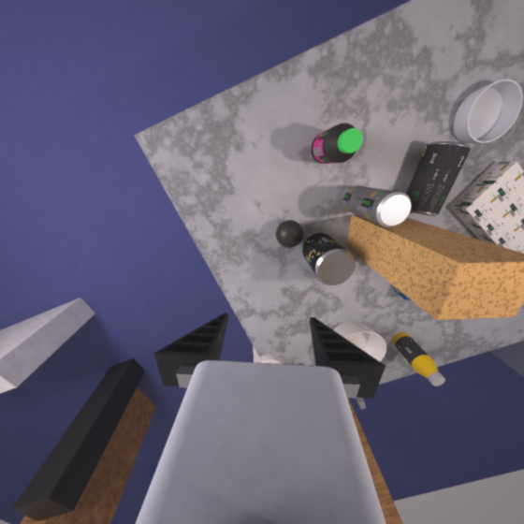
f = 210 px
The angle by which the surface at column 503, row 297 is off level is 0°.
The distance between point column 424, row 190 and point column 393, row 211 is 13.3 centimetres.
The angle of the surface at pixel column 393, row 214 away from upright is 90°.
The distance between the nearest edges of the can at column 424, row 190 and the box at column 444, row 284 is 1.2 centimetres.
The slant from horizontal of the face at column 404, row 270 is 90°.
